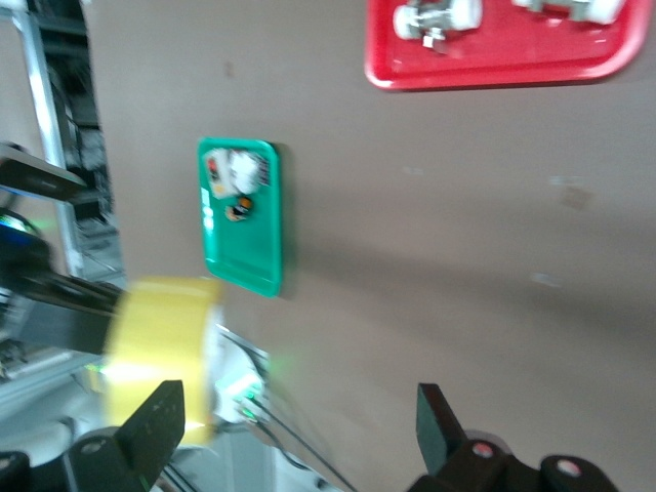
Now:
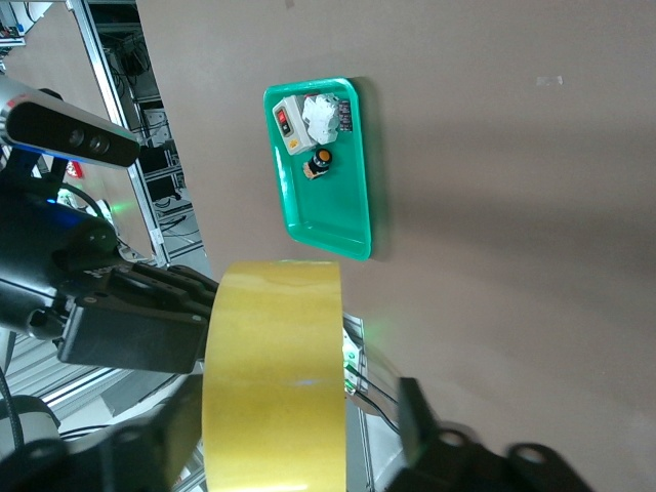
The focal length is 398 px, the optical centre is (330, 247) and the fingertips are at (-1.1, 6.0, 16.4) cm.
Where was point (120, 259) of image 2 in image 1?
[56, 273]
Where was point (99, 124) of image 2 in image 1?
[52, 171]
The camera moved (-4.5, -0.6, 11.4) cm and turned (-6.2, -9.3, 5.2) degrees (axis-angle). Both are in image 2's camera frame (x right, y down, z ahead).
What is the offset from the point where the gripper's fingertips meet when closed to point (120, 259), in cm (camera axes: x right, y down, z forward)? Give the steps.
In image 1: (56, 273)
Lens distortion: small, but the parallax is too slight for a reliable depth
Estimated depth ≈ 24.1 cm
Right of the camera = (x − centre x) × depth / focal length = (120 − 330) × 24.1 / 398 = -12.7 cm
Down from the camera = (y − centre y) × depth / focal length = (259 − 247) × 24.1 / 398 = 0.7 cm
Offset = (right, down, depth) − fingertips = (-12.7, 0.7, 24.1) − (-1.1, 6.0, 16.4) = (-11.6, -5.3, 7.7) cm
Between the fingers? no
